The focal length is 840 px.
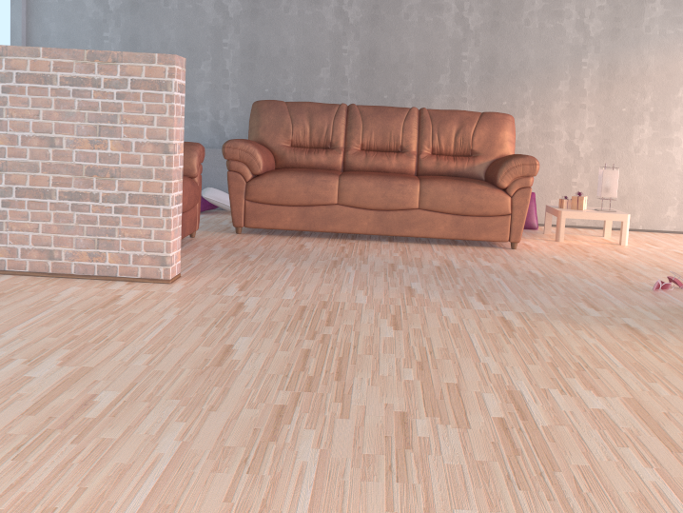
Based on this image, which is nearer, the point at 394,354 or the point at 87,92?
the point at 394,354

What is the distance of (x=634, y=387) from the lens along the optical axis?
2653mm

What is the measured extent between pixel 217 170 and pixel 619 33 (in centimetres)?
371

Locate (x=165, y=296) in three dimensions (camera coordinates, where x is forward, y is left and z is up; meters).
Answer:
(3.70, 0.77, -0.17)

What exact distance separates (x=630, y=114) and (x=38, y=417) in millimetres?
6345

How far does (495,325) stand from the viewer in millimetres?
3432

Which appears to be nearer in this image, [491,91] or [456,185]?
[456,185]

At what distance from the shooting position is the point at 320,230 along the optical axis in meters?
5.85

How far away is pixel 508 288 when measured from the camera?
4.29 meters

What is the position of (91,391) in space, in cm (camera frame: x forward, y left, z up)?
(238, 69, -38)

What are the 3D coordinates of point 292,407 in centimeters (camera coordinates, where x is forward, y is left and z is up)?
(232, 13, -41)

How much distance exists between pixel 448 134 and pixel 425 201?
87 cm

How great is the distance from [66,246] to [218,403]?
196 centimetres

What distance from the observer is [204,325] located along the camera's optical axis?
10.5 feet

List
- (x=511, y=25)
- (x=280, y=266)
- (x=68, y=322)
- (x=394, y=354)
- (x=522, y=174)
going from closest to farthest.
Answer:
(x=394, y=354), (x=68, y=322), (x=280, y=266), (x=522, y=174), (x=511, y=25)

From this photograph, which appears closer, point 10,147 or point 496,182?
point 10,147

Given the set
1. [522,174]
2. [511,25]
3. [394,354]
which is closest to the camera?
[394,354]

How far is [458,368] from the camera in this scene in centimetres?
278

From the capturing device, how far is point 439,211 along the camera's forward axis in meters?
5.79

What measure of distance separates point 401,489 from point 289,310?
1.77 m

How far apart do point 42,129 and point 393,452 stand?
8.61 ft

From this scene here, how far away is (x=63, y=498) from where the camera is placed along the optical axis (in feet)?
5.64

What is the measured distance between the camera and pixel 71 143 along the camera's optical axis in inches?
154
